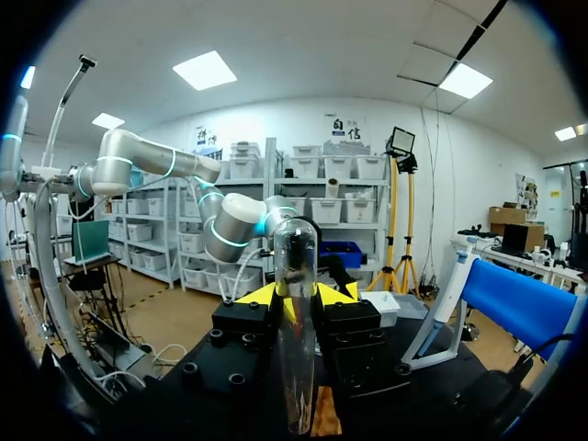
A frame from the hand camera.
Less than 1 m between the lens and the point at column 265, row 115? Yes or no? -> no
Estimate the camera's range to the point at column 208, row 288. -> 2.00 m from the camera.
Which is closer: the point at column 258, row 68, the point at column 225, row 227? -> The point at column 225, row 227 sits closer.
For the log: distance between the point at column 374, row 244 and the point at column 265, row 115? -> It's about 2.21 m.
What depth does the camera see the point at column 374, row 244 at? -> About 2.23 m.
